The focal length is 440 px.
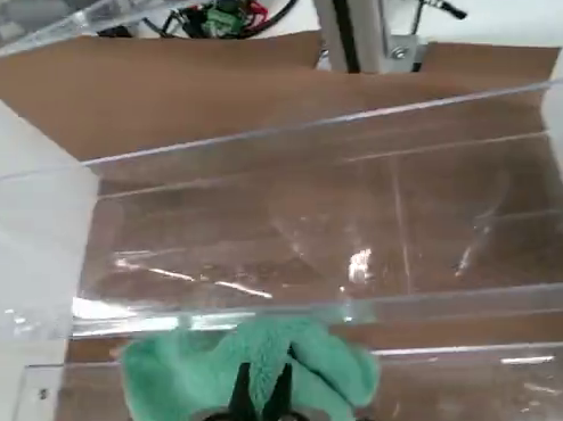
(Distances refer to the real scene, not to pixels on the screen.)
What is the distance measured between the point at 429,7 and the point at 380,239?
0.692ft

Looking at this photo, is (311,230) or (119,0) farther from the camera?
(311,230)

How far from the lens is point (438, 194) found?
0.942 ft

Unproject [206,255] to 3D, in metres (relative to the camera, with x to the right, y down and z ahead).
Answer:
(-0.053, 0.033, 0.318)

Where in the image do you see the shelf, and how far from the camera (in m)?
(325,204), 0.308 m

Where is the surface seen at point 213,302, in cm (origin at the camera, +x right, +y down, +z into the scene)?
(-4.6, 6.3, 30.1)

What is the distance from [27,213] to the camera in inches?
11.90

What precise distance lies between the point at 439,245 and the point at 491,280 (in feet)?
0.12

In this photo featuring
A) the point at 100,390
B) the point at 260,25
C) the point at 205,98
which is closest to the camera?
the point at 100,390

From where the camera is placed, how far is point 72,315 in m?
0.33

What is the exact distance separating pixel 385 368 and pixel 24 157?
0.894 ft

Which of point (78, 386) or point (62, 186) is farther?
point (62, 186)

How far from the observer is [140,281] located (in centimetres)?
32.5

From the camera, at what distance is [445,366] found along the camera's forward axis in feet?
0.79

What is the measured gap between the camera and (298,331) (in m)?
0.14

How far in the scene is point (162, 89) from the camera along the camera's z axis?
15.80 inches

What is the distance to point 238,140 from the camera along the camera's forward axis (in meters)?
0.35

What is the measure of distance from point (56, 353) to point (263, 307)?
0.16 meters

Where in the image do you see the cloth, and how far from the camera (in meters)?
(194, 369), 0.149 meters
